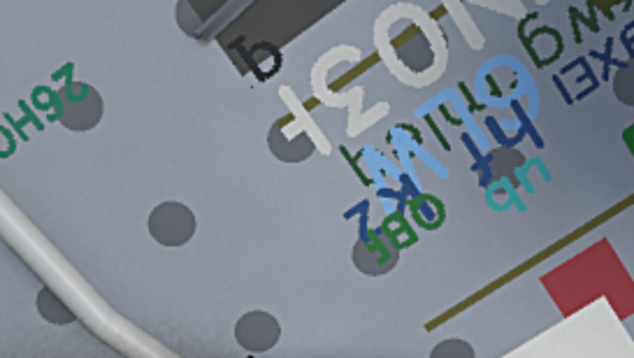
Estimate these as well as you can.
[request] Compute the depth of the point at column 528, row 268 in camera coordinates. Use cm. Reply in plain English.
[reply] Somewhere near 17.3 cm.
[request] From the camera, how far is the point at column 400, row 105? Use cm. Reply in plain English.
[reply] Its depth is about 16.2 cm.
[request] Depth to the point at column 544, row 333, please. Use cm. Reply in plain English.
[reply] 17.8 cm, roughly.
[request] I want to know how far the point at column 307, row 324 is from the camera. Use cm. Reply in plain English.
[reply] Somewhere near 17.2 cm.
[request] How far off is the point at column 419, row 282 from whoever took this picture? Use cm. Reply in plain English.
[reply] The camera is 17.2 cm from the point at column 419, row 282.
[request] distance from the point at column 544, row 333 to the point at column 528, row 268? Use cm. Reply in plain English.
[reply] About 1.5 cm.
